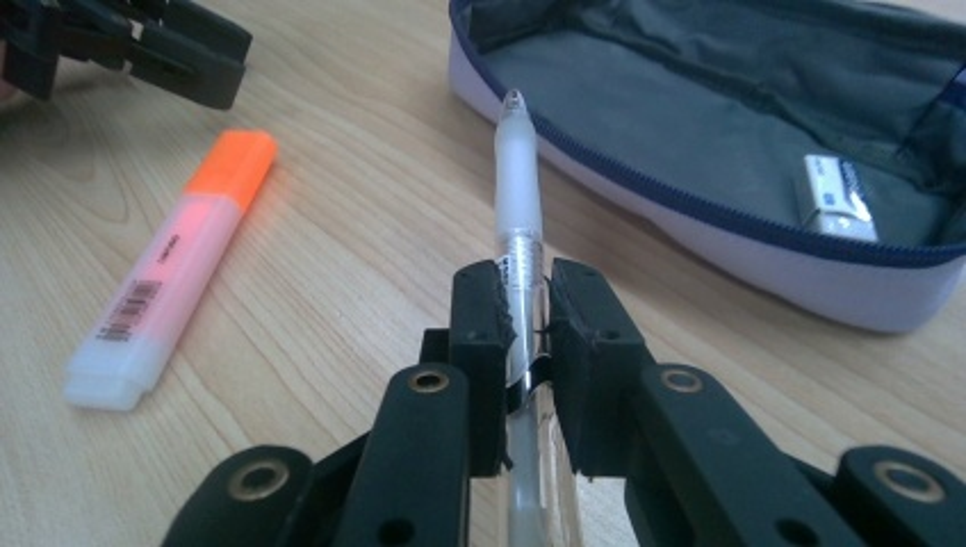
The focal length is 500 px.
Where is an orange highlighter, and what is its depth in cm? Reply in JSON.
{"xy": [176, 267], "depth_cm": 16.7}
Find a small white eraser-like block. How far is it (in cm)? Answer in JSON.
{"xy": [834, 197], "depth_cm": 17.4}
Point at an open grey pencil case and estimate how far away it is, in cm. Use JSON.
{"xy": [730, 147], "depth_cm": 20.9}
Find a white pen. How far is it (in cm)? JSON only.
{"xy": [516, 194], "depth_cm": 10.7}
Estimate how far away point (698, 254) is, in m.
0.17
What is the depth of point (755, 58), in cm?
23.4
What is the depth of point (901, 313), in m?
0.15
